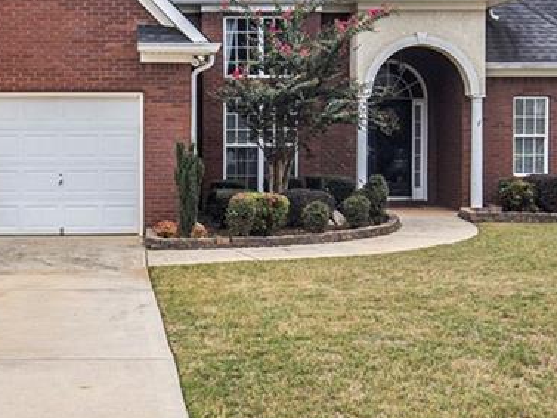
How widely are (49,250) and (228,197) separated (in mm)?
3520

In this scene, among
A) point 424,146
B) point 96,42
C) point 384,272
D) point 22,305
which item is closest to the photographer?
point 22,305

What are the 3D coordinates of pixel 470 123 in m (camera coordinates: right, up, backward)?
(3.92, 1.81, -17.99)

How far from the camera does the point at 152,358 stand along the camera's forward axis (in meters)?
6.49

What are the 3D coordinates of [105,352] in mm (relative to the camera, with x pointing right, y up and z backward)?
(-1362, -1111, -6653)

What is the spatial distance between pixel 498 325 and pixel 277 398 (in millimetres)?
2963

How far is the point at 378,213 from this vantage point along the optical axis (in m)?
15.4

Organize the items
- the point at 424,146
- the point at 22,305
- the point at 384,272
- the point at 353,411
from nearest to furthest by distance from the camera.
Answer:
1. the point at 353,411
2. the point at 22,305
3. the point at 384,272
4. the point at 424,146

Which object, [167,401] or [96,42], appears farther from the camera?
[96,42]

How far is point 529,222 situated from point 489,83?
3.27 m

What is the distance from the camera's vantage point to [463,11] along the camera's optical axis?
57.0 feet

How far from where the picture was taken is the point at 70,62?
13203 mm

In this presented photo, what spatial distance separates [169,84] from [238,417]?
9.08 meters

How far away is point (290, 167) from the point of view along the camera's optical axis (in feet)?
53.3

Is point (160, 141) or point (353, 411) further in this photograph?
point (160, 141)

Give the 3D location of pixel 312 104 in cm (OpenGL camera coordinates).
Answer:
(55, 178, -1430)

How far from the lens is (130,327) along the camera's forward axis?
755 centimetres

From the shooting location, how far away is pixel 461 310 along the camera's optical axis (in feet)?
27.4

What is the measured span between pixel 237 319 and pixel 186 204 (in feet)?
18.3

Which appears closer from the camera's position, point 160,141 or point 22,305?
point 22,305

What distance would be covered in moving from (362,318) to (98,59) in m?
7.30

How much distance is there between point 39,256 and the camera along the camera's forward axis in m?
11.6

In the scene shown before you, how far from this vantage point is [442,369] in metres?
6.27
